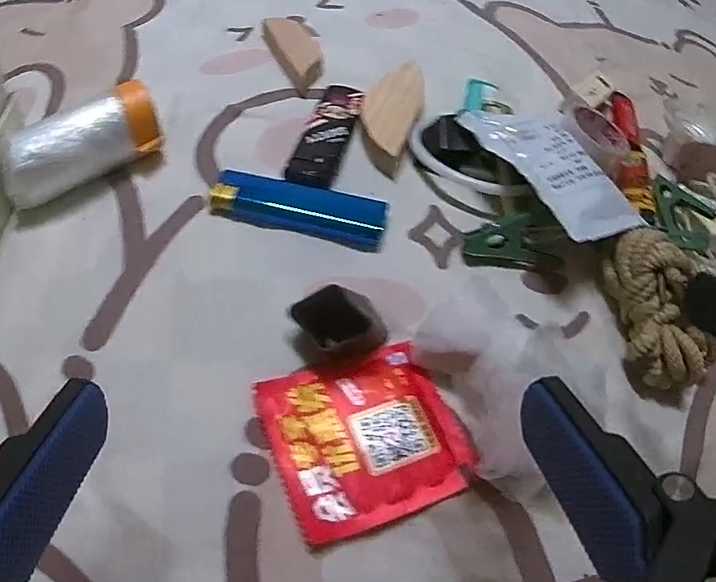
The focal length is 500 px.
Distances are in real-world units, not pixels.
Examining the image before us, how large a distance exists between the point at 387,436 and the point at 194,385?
0.07m

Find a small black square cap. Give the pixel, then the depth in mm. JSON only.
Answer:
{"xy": [337, 315], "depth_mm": 178}

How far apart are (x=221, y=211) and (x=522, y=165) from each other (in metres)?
0.14

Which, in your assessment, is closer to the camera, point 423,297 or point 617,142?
point 423,297

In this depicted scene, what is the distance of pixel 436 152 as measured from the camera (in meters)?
0.24

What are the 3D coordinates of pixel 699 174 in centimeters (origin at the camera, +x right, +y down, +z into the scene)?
(21.7, -6.5, 25.0)

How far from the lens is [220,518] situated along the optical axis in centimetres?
15.3

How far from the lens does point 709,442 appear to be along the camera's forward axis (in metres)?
0.18

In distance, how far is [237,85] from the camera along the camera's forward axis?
28.7 cm

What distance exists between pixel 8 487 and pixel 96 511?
0.10 metres

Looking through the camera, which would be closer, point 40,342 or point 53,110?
point 40,342

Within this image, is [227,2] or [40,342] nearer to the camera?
[40,342]

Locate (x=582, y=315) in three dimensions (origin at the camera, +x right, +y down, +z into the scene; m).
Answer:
(0.104, 0.013, 0.213)

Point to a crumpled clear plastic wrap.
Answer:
[464,334]

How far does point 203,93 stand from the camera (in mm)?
281

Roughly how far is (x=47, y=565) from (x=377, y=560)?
0.12 m

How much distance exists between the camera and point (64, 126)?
0.664 feet

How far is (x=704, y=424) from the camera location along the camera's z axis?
0.18 meters

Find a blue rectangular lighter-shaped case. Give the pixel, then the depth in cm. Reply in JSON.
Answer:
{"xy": [304, 209], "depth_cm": 22.1}

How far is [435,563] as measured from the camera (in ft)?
0.50
